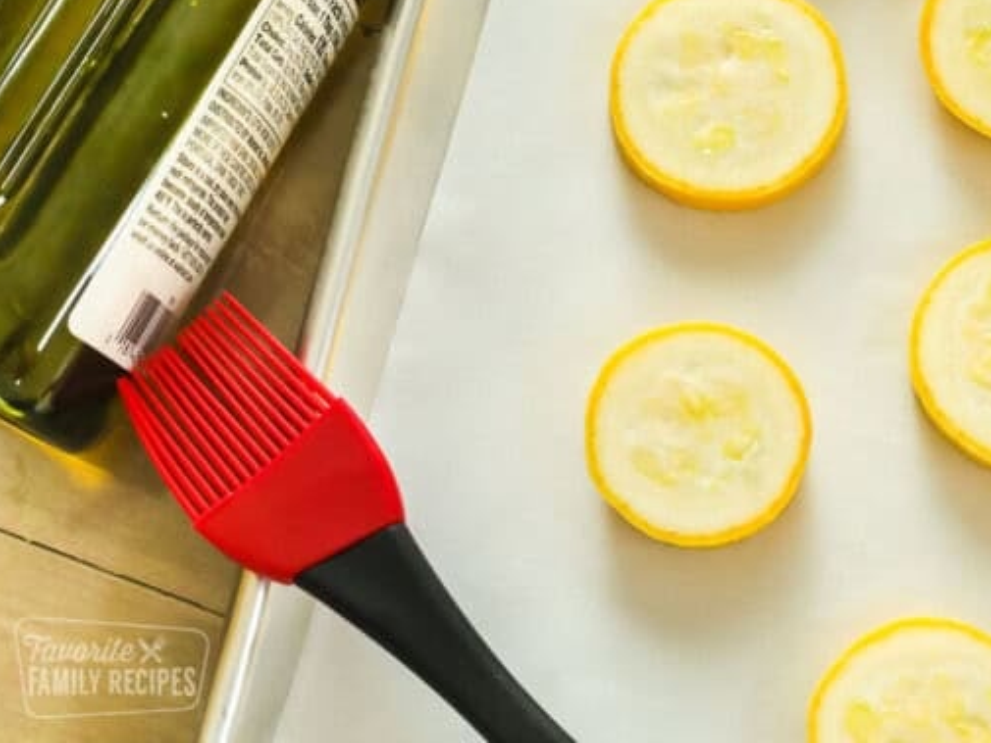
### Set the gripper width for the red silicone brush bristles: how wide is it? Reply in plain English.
Just about 34 millimeters.

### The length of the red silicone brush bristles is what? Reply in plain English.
I'd put the red silicone brush bristles at 50 millimeters.

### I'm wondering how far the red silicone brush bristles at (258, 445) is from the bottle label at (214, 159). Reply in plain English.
My estimate is 54 millimeters.

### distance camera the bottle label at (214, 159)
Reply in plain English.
I'd estimate 444 millimeters.

